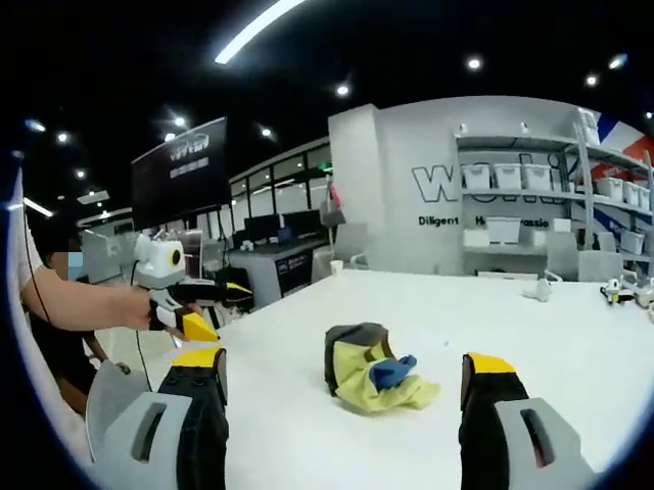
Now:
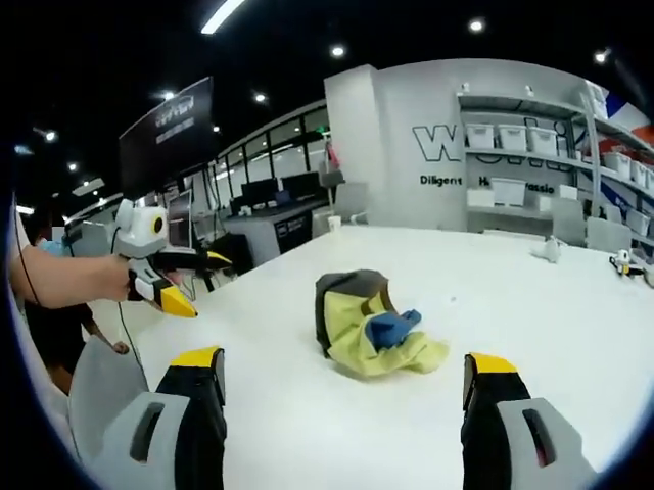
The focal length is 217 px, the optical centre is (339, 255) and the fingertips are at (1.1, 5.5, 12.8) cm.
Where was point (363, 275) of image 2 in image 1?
[367, 327]
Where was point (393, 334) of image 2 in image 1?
[393, 378]
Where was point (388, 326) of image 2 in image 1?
[388, 371]
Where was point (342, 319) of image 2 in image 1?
[349, 364]
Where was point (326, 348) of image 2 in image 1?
[333, 388]
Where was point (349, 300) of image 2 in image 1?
[355, 349]
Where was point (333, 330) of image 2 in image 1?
[341, 373]
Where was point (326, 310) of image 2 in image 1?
[335, 357]
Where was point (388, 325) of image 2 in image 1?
[388, 370]
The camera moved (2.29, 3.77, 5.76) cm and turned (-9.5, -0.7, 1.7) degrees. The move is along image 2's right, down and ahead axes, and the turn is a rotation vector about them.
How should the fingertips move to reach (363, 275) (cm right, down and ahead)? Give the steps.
Match in image 1: (367, 327)
Lens distortion: too large to triangulate
Estimated depth: about 36.7 cm
Right of the camera = (x - centre x) * depth / focal length = (363 - 339) * 36.7 / 217 = 4.1 cm
Down from the camera = (y - centre y) * depth / focal length = (275 - 255) * 36.7 / 217 = 3.4 cm
From the fingertips = (right, down, depth) - fingertips = (4.1, 3.4, 36.7) - (1.1, 5.5, 12.8) = (3.0, -2.1, 23.9) cm
If I closed now, would that point be between the fingertips? no
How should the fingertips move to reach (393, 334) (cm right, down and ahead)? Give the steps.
Match in image 1: (393, 378)
Lens distortion: too large to triangulate
Estimated depth: about 29.0 cm
Right of the camera: about 7.8 cm
Down from the camera: about 11.3 cm
From the fingertips = (right, down, depth) - fingertips = (7.8, 11.3, 29.0) - (1.1, 5.5, 12.8) = (6.7, 5.8, 16.2) cm
If I closed now, would that point be between the fingertips? no
